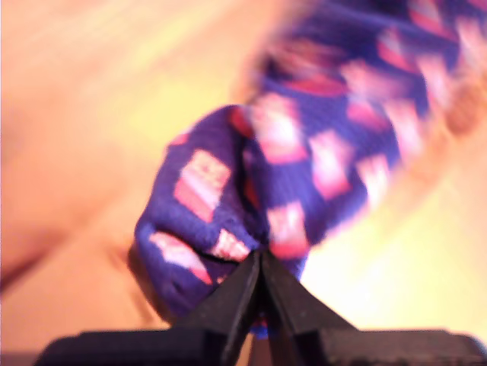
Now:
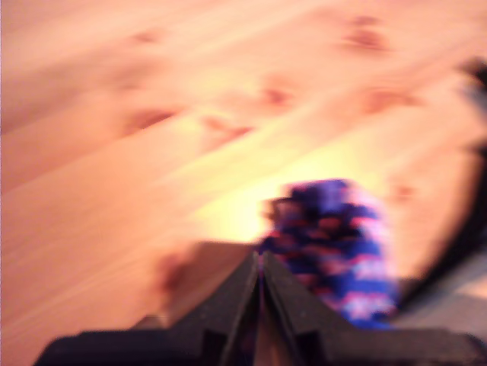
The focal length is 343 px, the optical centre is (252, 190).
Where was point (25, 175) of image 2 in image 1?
out of view
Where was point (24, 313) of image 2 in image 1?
out of view
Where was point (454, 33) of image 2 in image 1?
out of view
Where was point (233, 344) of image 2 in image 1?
on the gripper
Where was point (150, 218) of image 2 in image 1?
out of view
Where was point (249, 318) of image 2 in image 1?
on the gripper
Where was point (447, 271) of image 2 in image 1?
moved
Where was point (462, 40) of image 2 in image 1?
out of view
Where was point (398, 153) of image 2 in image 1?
out of view
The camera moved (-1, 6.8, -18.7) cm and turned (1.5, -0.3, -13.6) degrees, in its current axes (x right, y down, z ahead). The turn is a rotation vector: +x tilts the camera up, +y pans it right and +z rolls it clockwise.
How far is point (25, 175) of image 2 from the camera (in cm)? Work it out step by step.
Same point in image 1: out of view, so can't triangulate
Depth by eye ~ 27.7 cm
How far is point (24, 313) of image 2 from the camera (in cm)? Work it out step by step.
Same point in image 1: out of view, so can't triangulate
Depth by eye ~ 24.5 cm
